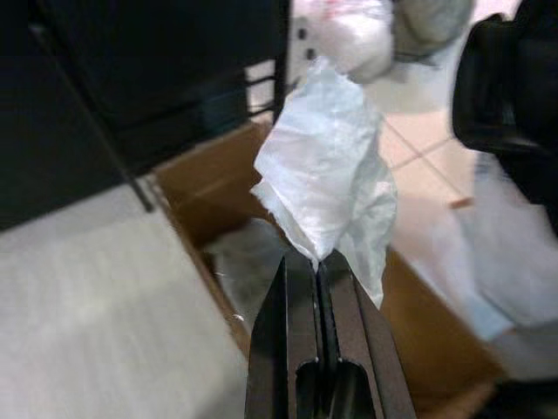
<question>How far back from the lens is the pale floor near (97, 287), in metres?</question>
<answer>0.817 m</answer>
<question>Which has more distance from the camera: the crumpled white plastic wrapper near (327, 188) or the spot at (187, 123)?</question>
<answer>the spot at (187, 123)</answer>
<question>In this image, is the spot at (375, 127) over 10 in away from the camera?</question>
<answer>no</answer>
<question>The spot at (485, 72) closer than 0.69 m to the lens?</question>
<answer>yes</answer>
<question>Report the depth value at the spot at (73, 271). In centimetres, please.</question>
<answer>83.9 cm</answer>
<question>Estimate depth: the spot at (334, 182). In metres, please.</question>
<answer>0.108 m</answer>
